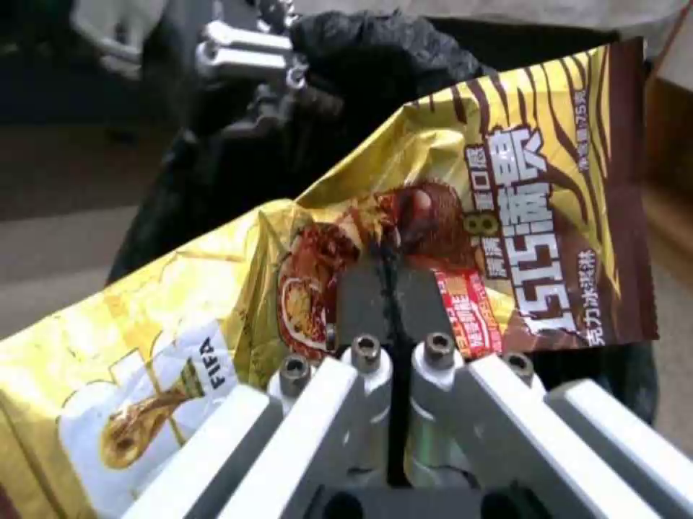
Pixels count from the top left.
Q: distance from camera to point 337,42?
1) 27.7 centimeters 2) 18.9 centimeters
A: 2
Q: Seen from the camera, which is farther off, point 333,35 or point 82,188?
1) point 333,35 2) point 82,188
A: 2
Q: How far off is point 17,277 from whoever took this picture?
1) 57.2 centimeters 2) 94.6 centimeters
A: 1
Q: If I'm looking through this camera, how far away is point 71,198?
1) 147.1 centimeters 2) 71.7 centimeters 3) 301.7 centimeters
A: 2
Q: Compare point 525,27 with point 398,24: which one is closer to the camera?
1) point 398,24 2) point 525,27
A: 1
